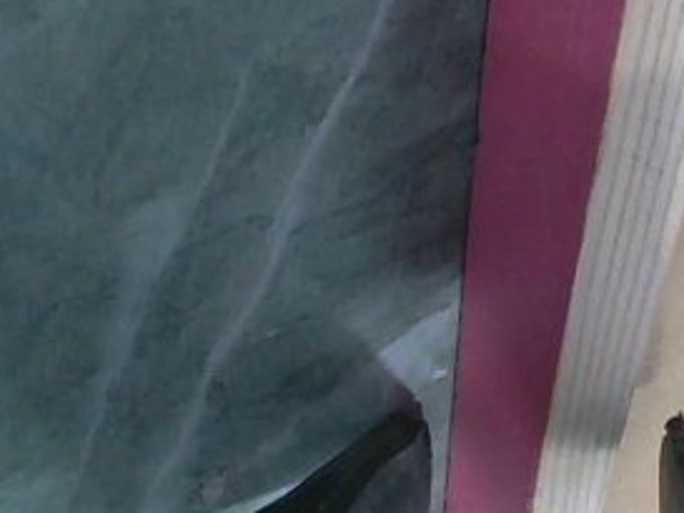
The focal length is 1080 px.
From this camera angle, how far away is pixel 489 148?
4.67 inches

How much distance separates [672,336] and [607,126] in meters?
0.073

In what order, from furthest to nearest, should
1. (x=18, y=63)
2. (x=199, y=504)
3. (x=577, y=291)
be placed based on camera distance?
(x=199, y=504)
(x=577, y=291)
(x=18, y=63)

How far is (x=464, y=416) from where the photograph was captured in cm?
14.9

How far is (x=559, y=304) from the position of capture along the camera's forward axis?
0.117m

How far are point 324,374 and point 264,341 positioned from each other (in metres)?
0.012

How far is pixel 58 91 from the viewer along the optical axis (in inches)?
3.72

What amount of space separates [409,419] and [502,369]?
14mm

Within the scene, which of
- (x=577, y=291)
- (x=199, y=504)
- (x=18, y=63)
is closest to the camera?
(x=18, y=63)

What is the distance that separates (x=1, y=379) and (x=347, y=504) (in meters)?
0.035

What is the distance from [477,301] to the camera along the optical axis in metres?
0.134

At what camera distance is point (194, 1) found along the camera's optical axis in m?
0.094

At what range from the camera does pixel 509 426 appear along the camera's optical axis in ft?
0.453

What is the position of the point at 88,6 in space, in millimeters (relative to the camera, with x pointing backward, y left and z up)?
(-91, 19, 19)

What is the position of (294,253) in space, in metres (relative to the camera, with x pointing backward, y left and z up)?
(-0.119, 0.004, 0.000)

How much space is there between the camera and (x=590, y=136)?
0.102 m

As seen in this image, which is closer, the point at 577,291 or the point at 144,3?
the point at 144,3

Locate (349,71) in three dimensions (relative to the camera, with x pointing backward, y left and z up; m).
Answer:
(-0.106, -0.001, 0.018)

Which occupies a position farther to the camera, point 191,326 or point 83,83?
point 191,326

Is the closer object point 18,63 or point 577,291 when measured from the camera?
point 18,63

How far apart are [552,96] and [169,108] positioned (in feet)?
0.116

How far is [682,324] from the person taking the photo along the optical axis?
162mm

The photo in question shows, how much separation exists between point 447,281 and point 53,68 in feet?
0.188
